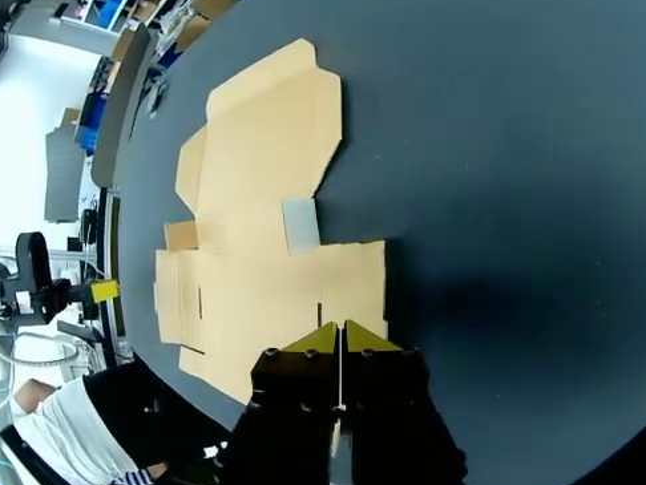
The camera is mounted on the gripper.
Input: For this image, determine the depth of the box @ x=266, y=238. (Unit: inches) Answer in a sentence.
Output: From where the picture was taken, the box @ x=266, y=238 is about 10.2 in away.
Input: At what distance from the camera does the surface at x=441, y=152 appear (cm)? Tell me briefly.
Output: The depth of the surface at x=441, y=152 is 16.7 cm.
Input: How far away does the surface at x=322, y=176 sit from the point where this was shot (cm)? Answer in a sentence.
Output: Seen from the camera, the surface at x=322, y=176 lies at a depth of 22.1 cm.
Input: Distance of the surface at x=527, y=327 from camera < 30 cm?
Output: yes
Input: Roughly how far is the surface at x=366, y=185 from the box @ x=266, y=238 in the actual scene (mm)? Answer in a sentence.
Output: In the real scene, the surface at x=366, y=185 and the box @ x=266, y=238 are separated by 110 mm, point to point.
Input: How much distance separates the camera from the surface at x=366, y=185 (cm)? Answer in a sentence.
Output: The estimated depth of the surface at x=366, y=185 from the camera is 20.1 cm.
